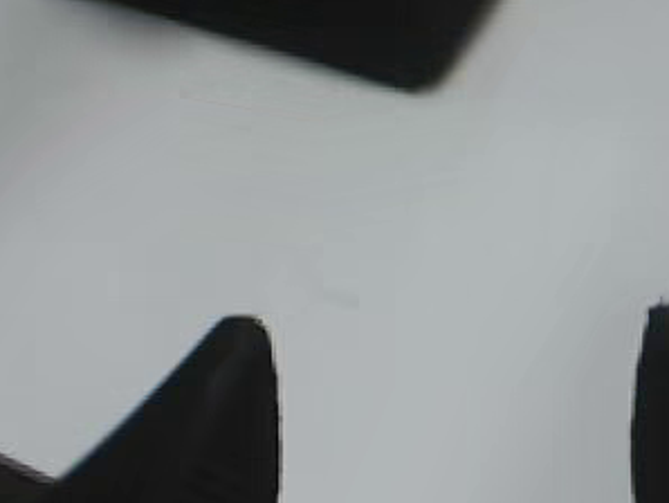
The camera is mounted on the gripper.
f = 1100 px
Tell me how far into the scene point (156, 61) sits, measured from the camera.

17.4 in

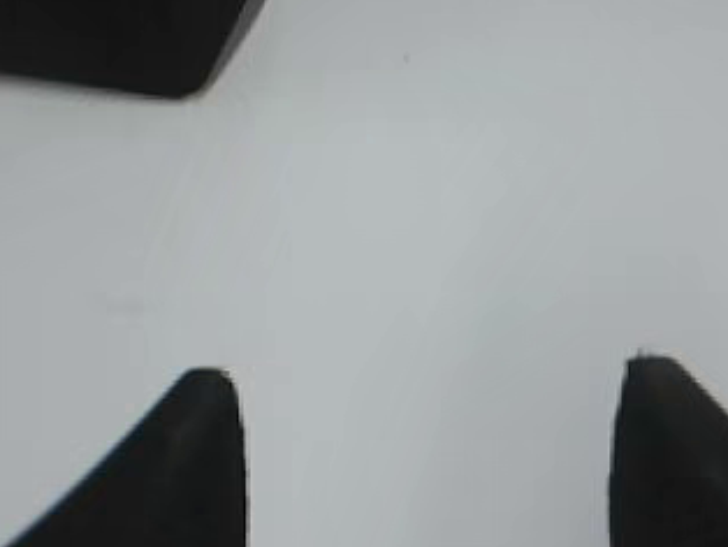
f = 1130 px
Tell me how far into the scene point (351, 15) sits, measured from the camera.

17.5 in

